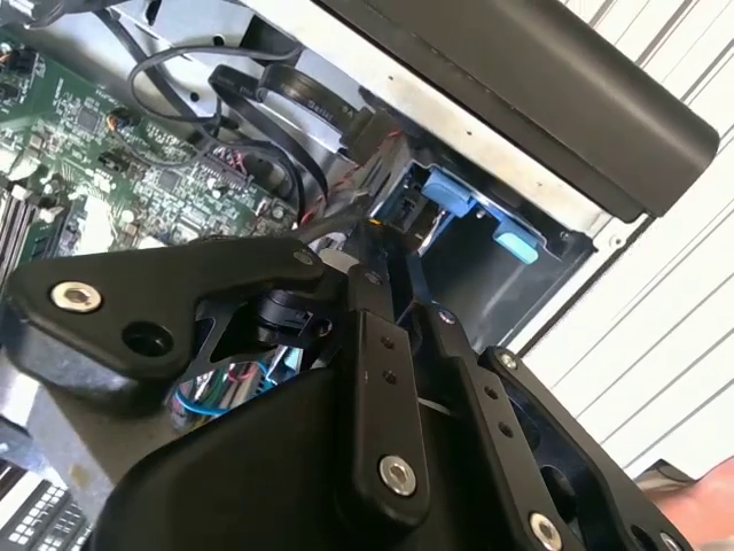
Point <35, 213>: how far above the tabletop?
Its height is 27 millimeters.
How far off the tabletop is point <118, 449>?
It's 260 millimeters up.
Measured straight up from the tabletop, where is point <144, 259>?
Its height is 229 millimeters.
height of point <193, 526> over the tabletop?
It's 270 millimeters up.
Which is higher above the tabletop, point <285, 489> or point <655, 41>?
Point <285, 489> is higher.
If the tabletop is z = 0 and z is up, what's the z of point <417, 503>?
It's 262 millimeters up.
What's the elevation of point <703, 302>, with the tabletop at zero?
It's 0 millimeters up.
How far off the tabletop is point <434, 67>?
Its height is 164 millimeters.
